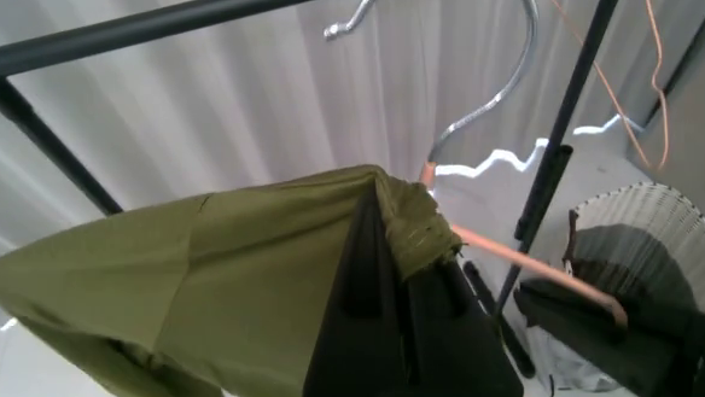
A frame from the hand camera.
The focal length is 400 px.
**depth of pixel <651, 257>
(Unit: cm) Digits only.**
106.5

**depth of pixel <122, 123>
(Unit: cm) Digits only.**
107.0

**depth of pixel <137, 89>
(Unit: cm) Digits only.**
101.2

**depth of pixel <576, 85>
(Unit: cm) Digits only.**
59.3

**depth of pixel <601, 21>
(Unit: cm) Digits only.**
51.4

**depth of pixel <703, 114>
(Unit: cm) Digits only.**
133.6

